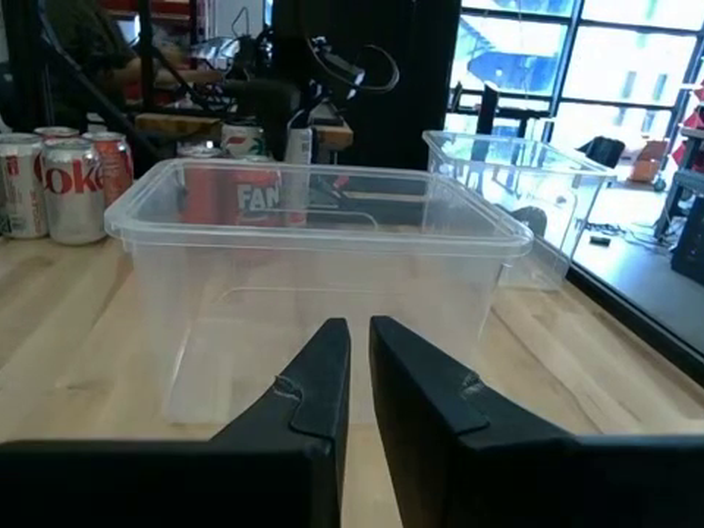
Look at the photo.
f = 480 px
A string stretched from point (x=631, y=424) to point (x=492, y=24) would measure 364.3 cm.
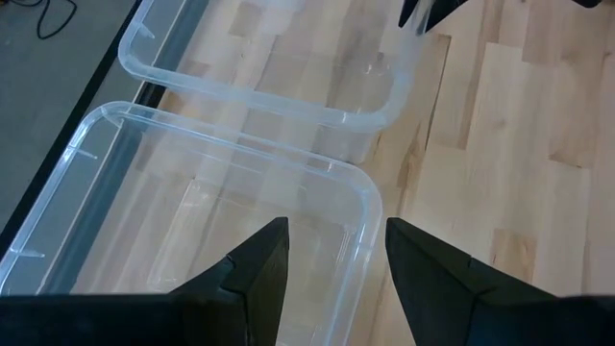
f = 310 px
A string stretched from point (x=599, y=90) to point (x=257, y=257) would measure 47.0 cm.
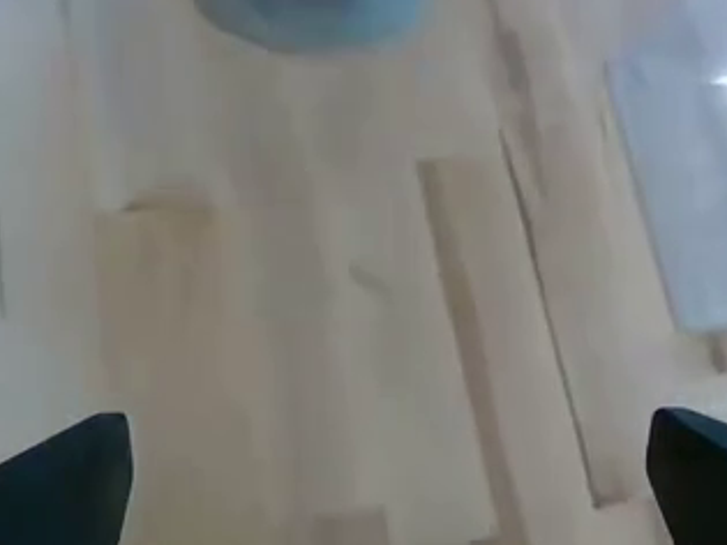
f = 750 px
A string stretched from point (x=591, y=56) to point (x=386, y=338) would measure 18.3 cm.
